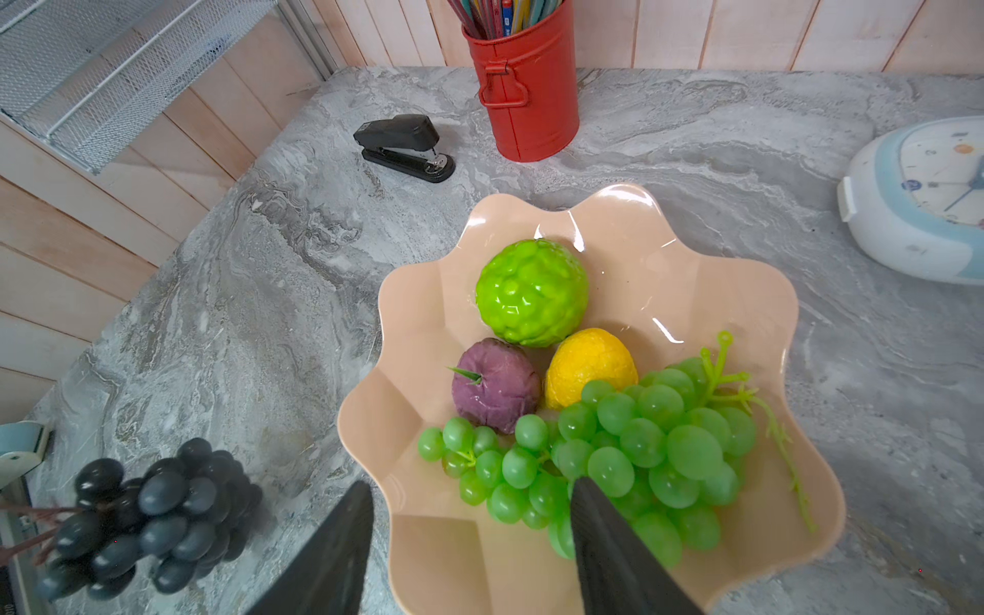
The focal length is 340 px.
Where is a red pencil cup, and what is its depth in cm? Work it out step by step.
Position in the image: (524, 65)
Opposite edges: (521, 31), (553, 154)
Apparent size = √((553 - 521)² + (154 - 31)²) = 127 px
Actual size ≈ 11.0 cm
Depth = focal length × actual size / apparent size = 340 × 11.0 / 127 = 29.4 cm
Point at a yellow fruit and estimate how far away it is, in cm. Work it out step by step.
Position in the image: (592, 355)
Opposite edges: (545, 378), (628, 351)
Apparent size = √((628 - 545)² + (378 - 351)²) = 87 px
Actual size ≈ 5.1 cm
Depth = focal length × actual size / apparent size = 340 × 5.1 / 87 = 19.9 cm
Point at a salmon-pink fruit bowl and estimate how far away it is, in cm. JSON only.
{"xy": [469, 565], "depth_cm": 17.7}
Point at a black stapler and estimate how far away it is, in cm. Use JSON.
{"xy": [397, 142], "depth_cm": 38.5}
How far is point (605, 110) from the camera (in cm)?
36.0
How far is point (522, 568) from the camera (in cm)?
17.7
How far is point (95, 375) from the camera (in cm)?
44.4
